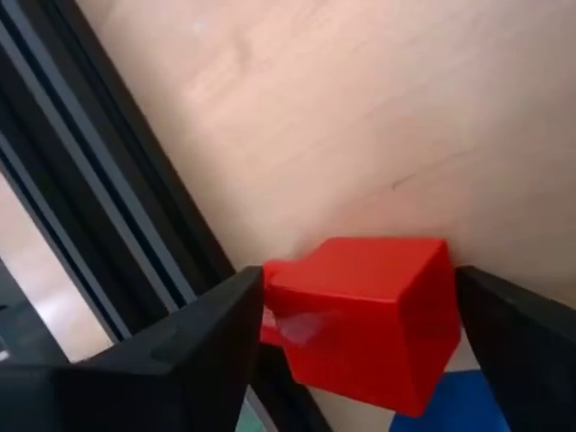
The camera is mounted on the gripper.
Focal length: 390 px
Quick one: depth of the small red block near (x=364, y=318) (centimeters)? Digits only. 8.2
